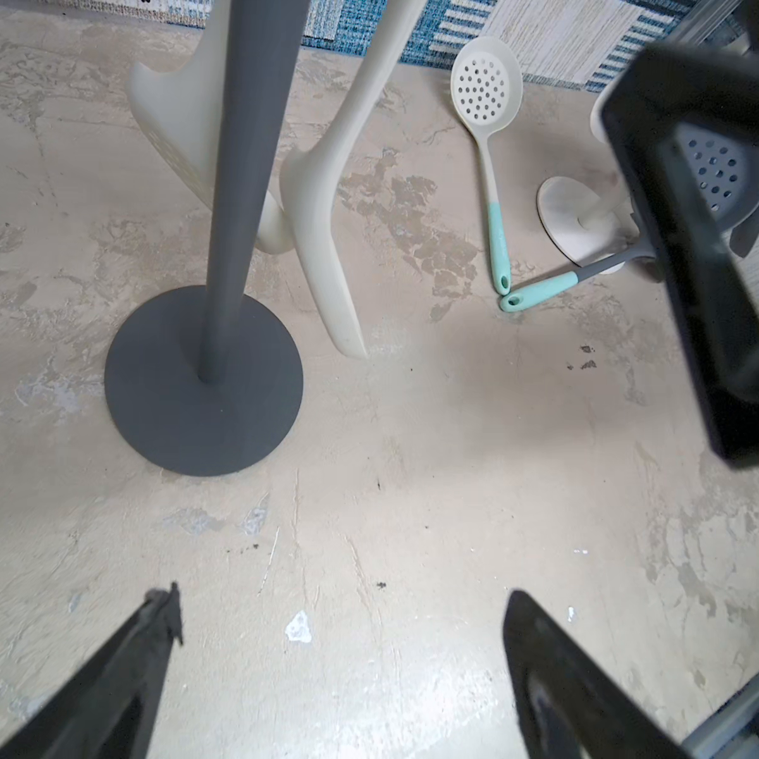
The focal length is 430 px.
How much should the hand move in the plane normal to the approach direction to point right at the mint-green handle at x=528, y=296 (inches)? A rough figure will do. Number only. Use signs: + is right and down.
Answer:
(8, 2)
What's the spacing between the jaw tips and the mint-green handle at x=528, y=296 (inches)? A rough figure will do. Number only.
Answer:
16
